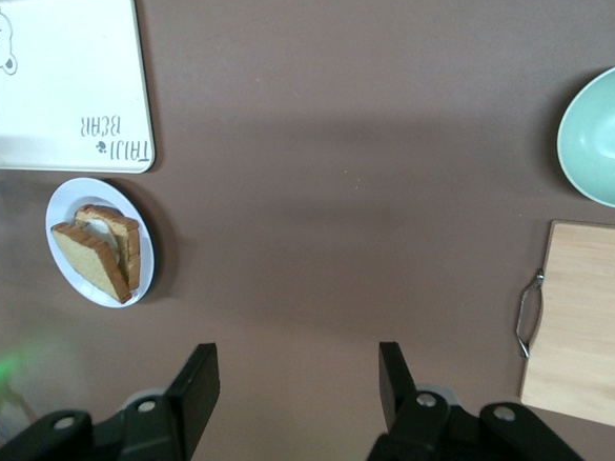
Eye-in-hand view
Prompt: How far left or right should I steer the arm to line up with the cutting board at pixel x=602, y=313 in metres?
Response: That's 0.319 metres to the right.

Prompt: Lining up with the green bowl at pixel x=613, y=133 — what's the left/right and up/down move for the gripper in metres?
Response: About 0.298 metres to the right and 0.108 metres up.

Prompt: How far forward until the jaws are level with the green bowl in metres?
Response: Close to 0.245 metres.

